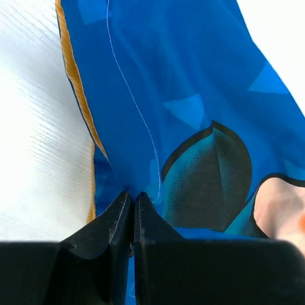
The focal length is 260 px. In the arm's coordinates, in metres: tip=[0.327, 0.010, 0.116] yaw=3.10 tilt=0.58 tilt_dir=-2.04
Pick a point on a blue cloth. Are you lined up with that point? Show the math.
Blue cloth: pixel (187, 101)
Going straight down, the gripper lands at: (110, 148)
Gap right in the picture ~ 0.067 m
Gap up in the picture ~ 0.040 m
Picture right, in the arm's axes = (cos(yaw), sin(yaw)) = (cos(3.10), sin(3.10)) = (-0.999, 0.042)
Picture up, in the arm's axes = (-sin(yaw), cos(yaw)) = (-0.042, -0.999)
Move = gap right * picture right + gap up * picture up = 0.067 * (-0.999, 0.042) + 0.040 * (-0.042, -0.999) = (-0.069, -0.037) m
Goal = tip + move = (0.327, 0.010) + (-0.069, -0.037) = (0.258, -0.027) m
Length of the move = sqrt((-0.069)**2 + (-0.037)**2) = 0.078 m
Lined up (within 0.02 m)? 0.078 >= 0.02, so no
